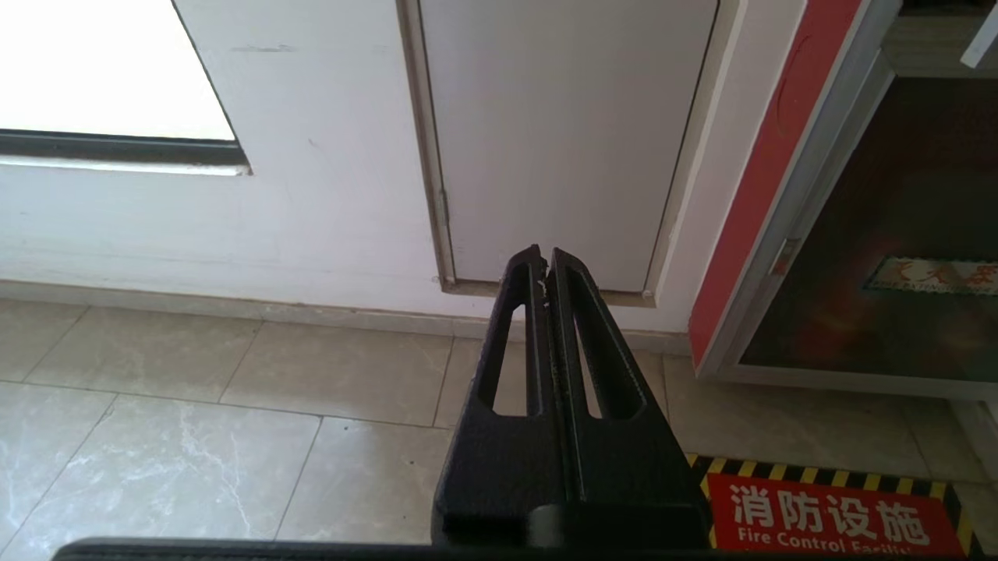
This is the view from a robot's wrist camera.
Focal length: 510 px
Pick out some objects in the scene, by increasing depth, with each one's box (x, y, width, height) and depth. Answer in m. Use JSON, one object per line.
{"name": "white access panel door", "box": [421, 0, 295, 291], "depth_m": 0.982}
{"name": "window", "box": [0, 0, 245, 164], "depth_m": 1.087}
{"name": "red floor sign", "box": [707, 474, 257, 83], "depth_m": 1.110}

